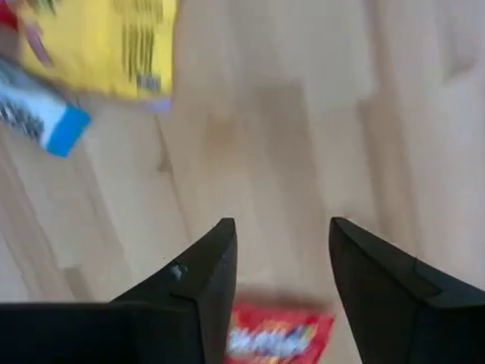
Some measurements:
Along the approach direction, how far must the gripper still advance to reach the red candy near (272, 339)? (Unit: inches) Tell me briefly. 2.8 inches ahead.
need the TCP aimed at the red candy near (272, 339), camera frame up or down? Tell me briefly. Go down.
